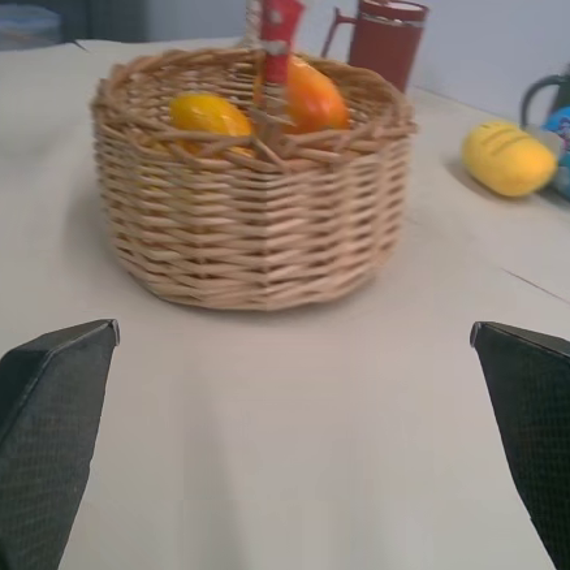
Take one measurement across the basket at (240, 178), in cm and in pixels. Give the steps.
Real size ≈ 17.4 cm
Opposite edges: (99, 178), (405, 178)
Apparent size = 405 − 99 = 306 px
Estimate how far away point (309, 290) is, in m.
0.290
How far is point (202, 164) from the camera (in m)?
0.239
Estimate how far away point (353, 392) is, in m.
0.265
